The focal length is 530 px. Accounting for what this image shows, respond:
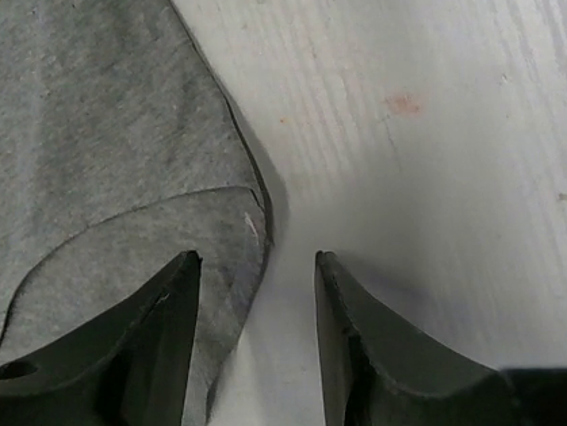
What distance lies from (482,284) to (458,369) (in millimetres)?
75

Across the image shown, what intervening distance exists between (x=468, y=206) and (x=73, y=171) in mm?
127

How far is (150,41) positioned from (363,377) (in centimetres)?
12.7

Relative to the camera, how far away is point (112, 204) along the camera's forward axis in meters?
0.176

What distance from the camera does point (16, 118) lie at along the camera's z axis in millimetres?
184

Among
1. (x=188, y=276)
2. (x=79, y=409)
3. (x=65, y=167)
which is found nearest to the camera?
(x=79, y=409)

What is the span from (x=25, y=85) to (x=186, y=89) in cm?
6.4

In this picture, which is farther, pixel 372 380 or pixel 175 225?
pixel 175 225

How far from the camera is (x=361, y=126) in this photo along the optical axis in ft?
0.473

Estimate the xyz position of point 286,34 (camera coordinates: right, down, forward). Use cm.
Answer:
(0.1, -5.1, 14.7)

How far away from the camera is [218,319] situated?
171 millimetres

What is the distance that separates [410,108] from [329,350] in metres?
0.068

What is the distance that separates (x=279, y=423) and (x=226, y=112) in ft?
0.322

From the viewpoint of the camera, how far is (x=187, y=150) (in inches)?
6.42

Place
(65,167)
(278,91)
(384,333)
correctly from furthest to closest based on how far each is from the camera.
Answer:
(65,167)
(278,91)
(384,333)

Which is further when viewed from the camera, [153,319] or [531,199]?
[531,199]

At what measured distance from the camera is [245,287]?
0.541 feet

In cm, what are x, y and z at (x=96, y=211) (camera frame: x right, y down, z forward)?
(-6.3, -0.1, 17.9)

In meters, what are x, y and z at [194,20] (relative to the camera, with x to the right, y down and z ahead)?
(-0.027, -0.058, 0.155)

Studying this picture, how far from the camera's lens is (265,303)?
0.164m

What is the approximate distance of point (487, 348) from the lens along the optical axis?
0.144 metres

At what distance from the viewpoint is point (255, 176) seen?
0.157 m

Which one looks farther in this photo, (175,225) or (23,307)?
(23,307)
